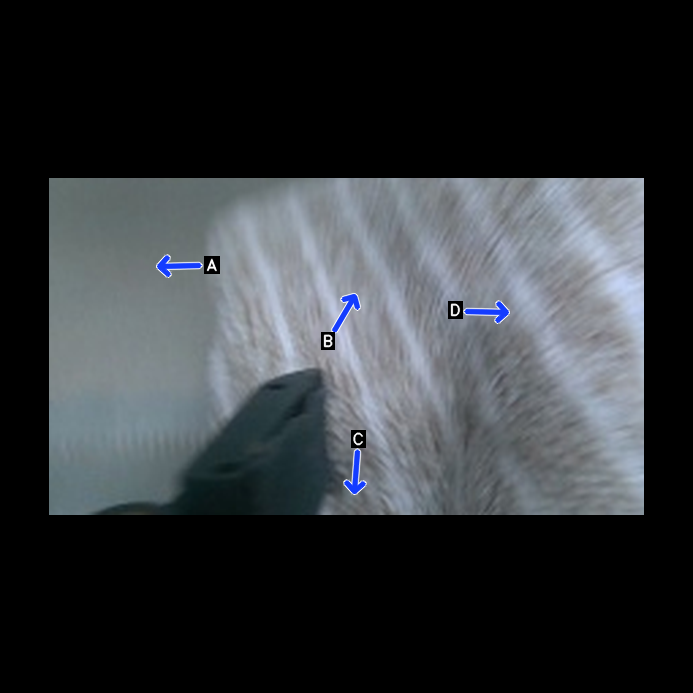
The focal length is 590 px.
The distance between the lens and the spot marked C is 9.9 centimeters.
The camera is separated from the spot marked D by 11.7 centimeters.
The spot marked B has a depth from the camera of 14.1 centimeters.
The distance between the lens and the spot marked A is 17.5 centimeters.
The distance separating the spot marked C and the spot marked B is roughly 5.5 centimeters.
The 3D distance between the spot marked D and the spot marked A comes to 10.2 centimeters.
